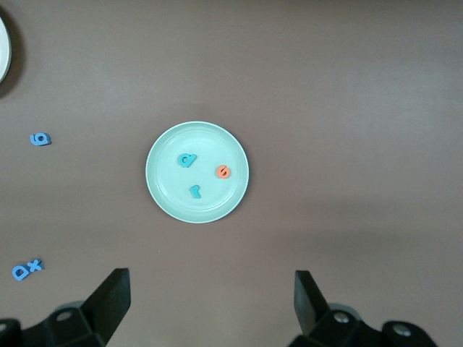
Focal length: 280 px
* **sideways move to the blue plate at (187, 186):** Left by 7.8cm.
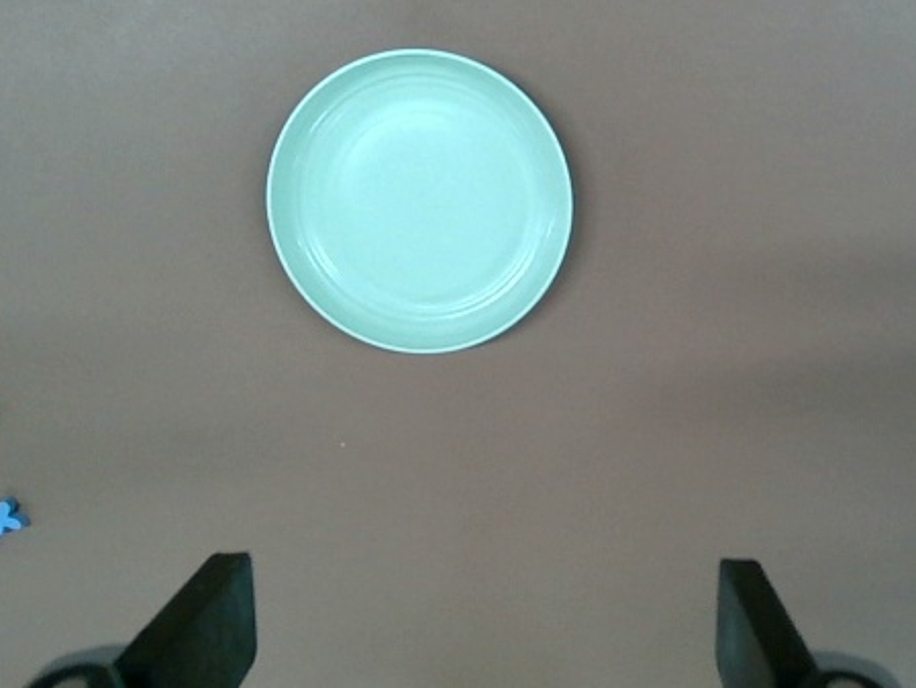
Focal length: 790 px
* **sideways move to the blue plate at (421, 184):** Left by 6.9cm.
